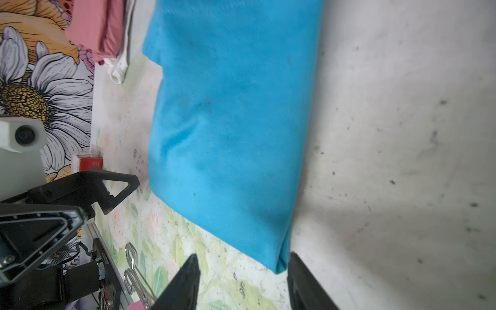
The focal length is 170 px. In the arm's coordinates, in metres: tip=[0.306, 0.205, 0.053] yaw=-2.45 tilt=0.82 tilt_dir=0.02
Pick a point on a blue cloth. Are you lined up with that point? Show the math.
Blue cloth: at (235, 52)
Spot straight below the gripper: (274, 241)
Gap right in the picture ≈ -0.019 m
Gap up in the picture ≈ 0.120 m
Picture right, in the arm's axes = (cos(yaw), sin(yaw)) = (cos(-2.45), sin(-2.45)) = (-0.770, -0.638)
Picture up, in the arm's axes = (-sin(yaw), cos(yaw)) = (0.638, -0.770)
Move = gap right × picture right + gap up × picture up = -0.019 × (-0.770, -0.638) + 0.120 × (0.638, -0.770) = (0.091, -0.080) m
Goal = tip + move = (0.306, 0.205) + (0.091, -0.080) = (0.397, 0.125) m
Distance to move = √(0.091² + (-0.080)²) = 0.121 m
Lined up (within 0.02 m)? 0.121 ≥ 0.02, so no
